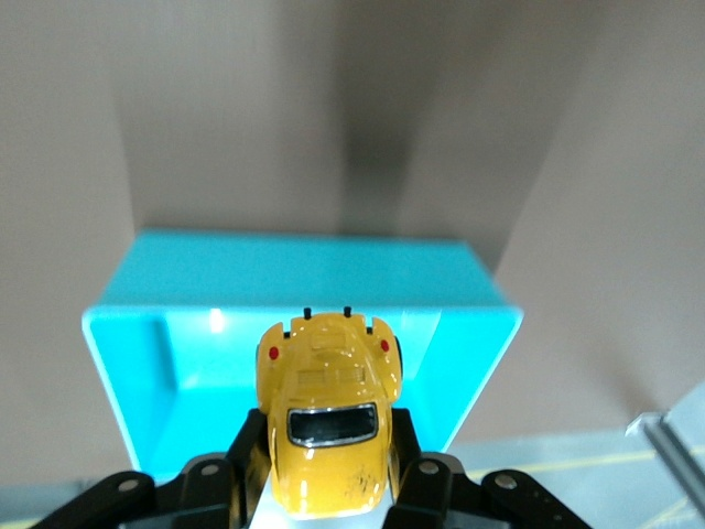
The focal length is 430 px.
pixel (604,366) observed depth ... 608 millimeters
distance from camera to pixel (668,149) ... 380 millimeters
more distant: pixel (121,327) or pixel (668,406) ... Pixel (668,406)
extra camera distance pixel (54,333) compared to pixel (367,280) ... 62 millimeters
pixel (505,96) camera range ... 326 millimeters
